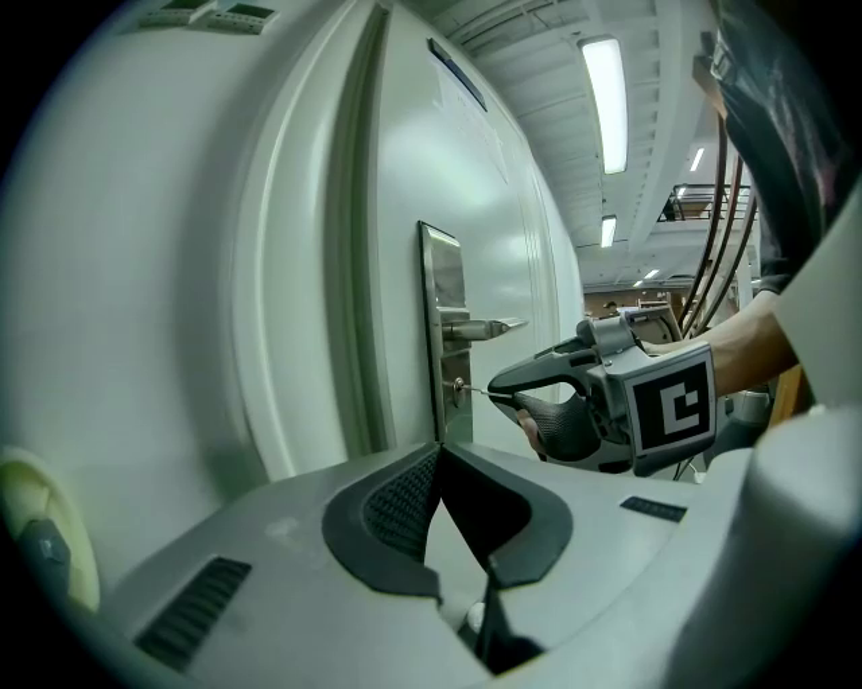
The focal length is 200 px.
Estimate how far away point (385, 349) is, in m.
0.176
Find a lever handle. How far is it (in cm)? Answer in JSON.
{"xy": [459, 331], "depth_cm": 22.0}
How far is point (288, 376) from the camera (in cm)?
12.7
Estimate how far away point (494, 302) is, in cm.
35.7
